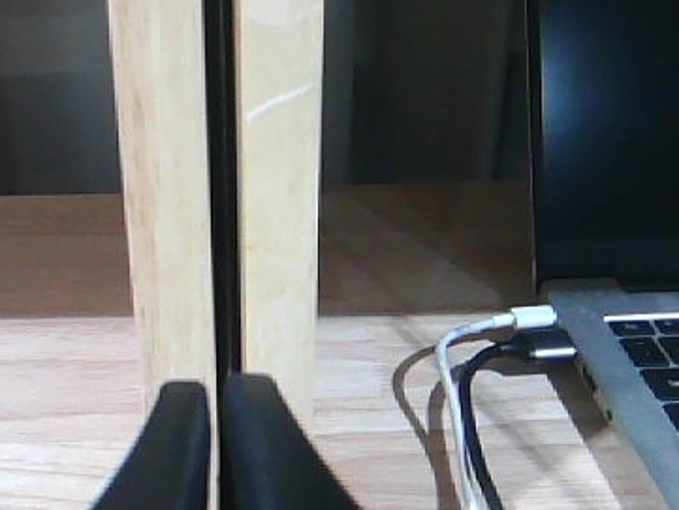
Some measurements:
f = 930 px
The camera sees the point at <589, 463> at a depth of 35cm.
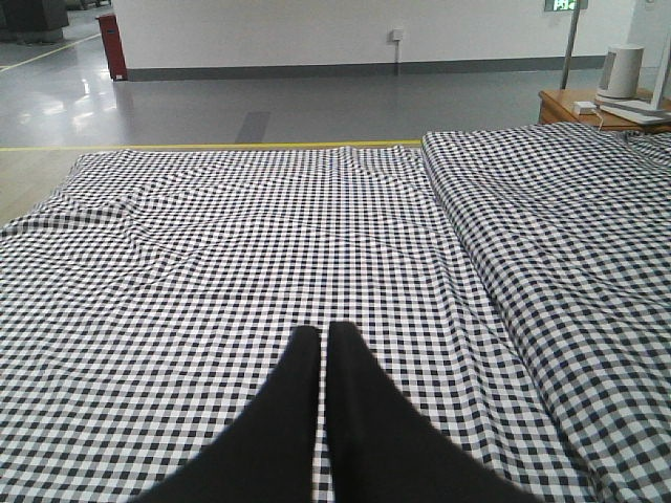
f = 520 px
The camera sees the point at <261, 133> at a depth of 326cm.
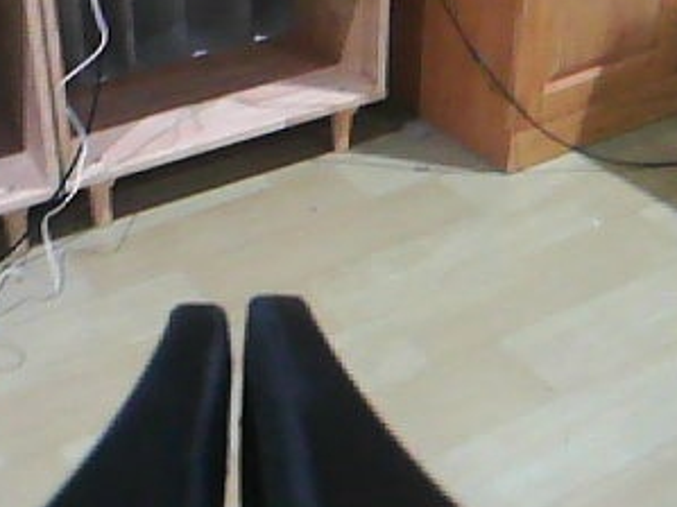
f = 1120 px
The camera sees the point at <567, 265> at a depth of 172cm.
